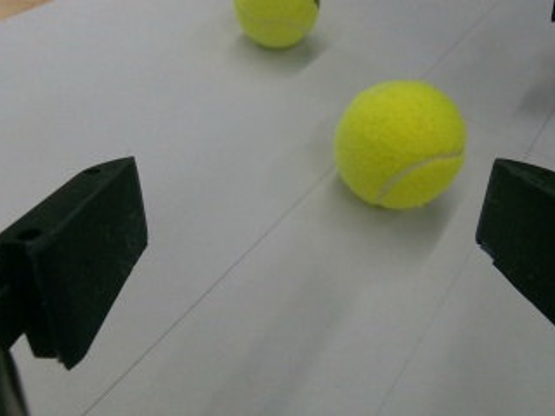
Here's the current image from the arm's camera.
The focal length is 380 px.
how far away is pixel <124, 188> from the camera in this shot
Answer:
approximately 8.6cm
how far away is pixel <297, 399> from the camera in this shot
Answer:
approximately 15.5cm
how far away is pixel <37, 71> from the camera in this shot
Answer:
approximately 27.5cm
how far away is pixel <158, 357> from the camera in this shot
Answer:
approximately 16.3cm
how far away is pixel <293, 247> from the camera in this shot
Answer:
approximately 19.8cm
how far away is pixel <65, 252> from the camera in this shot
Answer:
approximately 6.6cm
